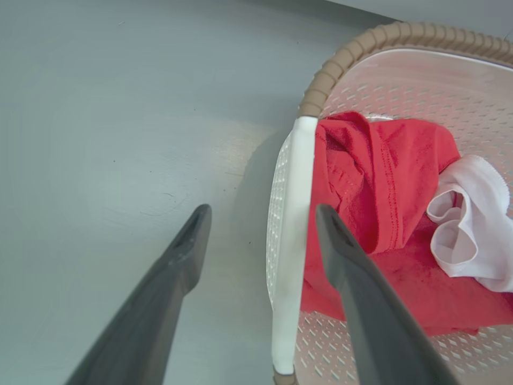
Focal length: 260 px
To centre the white cloth @ <483, 245> in a zoomed-in view, which direction should the view window pan, left or right?
Answer:
right
Bucketing x into two bins where bin 0 is the left half, which does the white cloth @ <483, 245> fall in, column 0 or column 1?
Answer:
column 1
